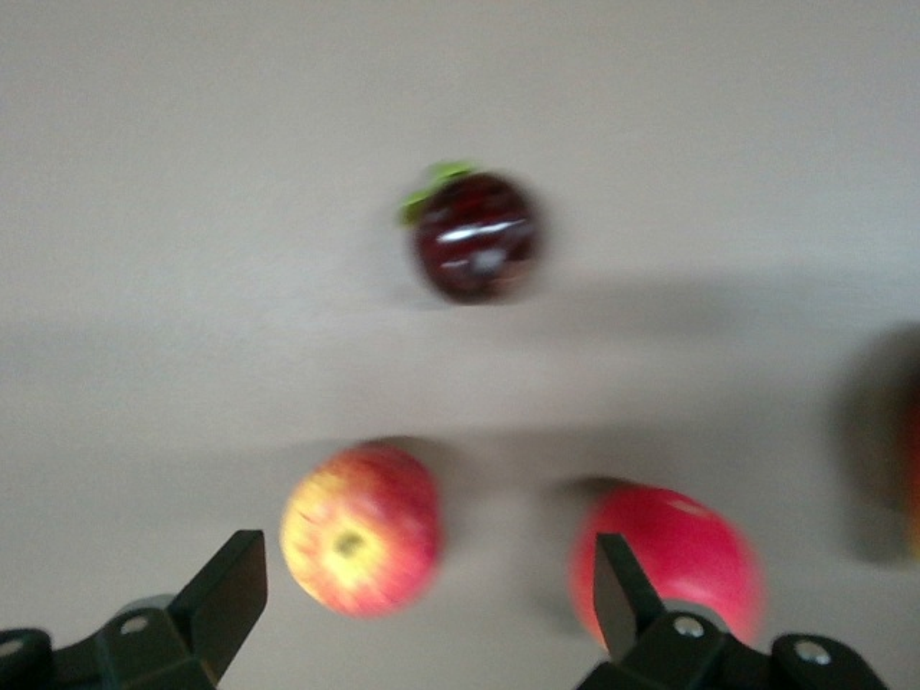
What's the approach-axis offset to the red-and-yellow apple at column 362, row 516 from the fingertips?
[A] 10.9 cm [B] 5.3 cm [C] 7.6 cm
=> C
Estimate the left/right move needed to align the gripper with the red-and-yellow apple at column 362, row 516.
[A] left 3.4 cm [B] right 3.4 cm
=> A
